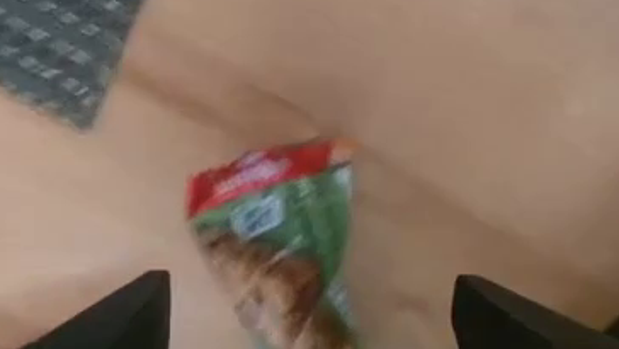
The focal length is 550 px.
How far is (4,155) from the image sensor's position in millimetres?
134

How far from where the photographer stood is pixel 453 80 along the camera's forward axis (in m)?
0.133

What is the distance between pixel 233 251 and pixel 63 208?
1.90 inches

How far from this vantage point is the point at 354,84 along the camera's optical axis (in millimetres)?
131

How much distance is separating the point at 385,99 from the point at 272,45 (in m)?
0.029

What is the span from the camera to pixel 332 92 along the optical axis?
13.2cm

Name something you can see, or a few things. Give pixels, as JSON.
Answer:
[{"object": "red-and-green bar", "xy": [291, 310]}]

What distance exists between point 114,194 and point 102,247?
16 mm

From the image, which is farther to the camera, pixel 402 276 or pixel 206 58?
pixel 402 276

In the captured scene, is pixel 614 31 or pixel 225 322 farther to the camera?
pixel 225 322

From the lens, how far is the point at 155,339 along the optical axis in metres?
0.092

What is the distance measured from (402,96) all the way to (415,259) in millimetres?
45

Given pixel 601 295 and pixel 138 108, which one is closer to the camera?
pixel 138 108

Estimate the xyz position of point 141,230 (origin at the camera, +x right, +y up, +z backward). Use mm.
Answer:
(-45, -15, -143)

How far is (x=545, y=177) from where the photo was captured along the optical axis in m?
0.145

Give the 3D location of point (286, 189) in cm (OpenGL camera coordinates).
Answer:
(-0.6, -0.4, -12.7)

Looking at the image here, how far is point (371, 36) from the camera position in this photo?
0.128m

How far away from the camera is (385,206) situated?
5.68 inches
